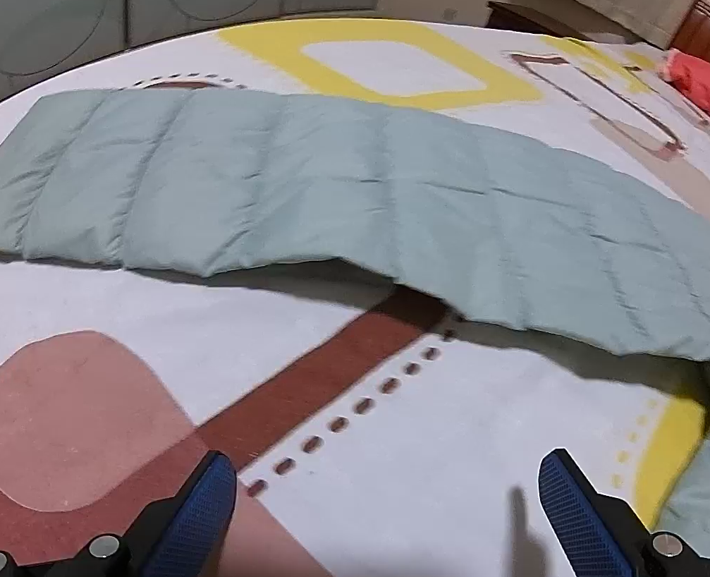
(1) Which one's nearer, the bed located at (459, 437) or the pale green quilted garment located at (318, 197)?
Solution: bed
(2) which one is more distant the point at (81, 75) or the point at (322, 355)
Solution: point at (81, 75)
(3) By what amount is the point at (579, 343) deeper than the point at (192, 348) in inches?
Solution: 1.2
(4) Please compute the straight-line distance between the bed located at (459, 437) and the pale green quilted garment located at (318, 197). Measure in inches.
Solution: 4.0
